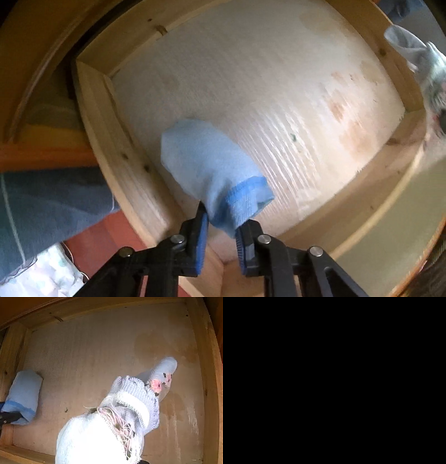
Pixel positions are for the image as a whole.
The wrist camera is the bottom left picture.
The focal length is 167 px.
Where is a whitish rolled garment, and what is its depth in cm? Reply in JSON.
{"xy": [99, 445], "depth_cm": 7.8}
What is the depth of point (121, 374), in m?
0.246
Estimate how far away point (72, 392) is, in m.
0.274
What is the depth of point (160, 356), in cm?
22.9
